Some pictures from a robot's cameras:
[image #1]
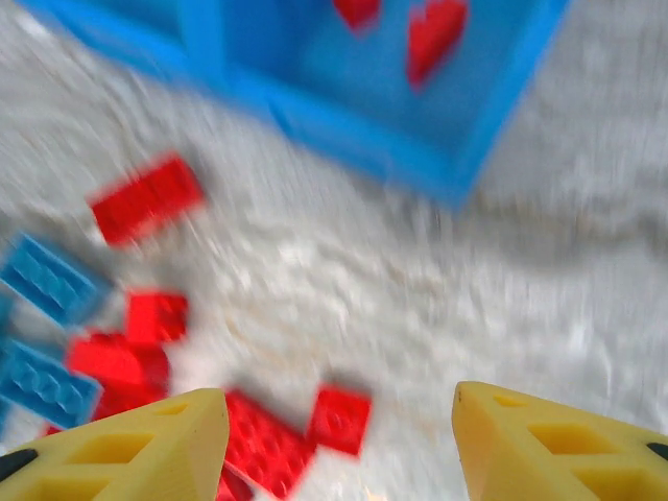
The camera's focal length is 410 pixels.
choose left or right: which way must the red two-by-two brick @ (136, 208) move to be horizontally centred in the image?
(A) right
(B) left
A
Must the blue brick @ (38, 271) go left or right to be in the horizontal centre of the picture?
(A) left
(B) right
B
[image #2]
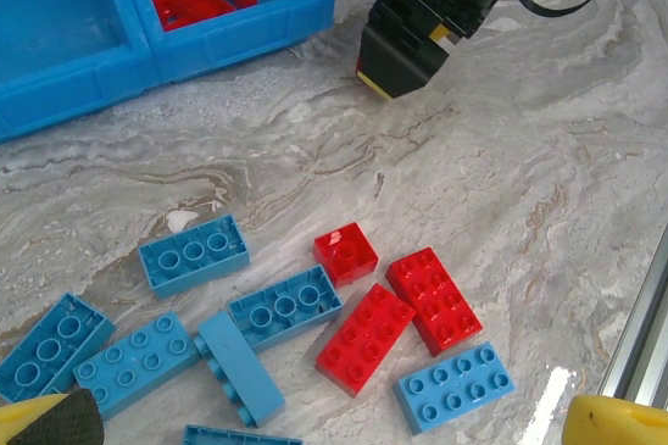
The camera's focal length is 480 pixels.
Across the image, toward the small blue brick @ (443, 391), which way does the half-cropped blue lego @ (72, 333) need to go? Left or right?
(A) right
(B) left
A
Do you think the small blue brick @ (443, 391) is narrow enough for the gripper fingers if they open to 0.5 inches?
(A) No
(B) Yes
A
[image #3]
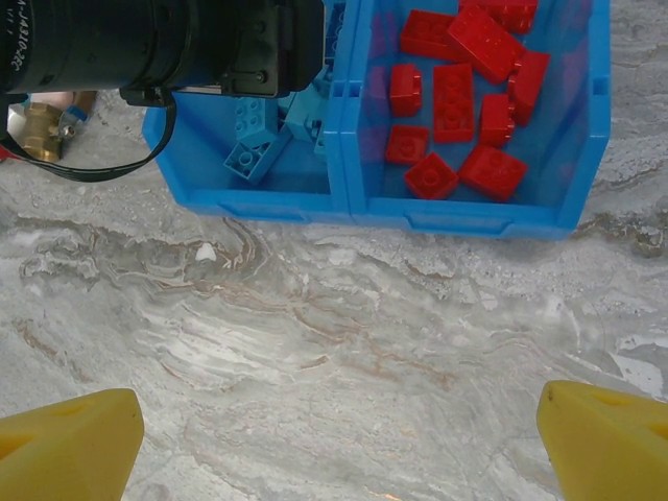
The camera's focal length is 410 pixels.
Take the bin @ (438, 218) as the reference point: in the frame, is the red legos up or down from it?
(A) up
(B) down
A
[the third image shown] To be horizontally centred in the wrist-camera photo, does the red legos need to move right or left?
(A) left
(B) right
A
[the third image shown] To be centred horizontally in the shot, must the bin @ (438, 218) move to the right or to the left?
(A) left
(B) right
A
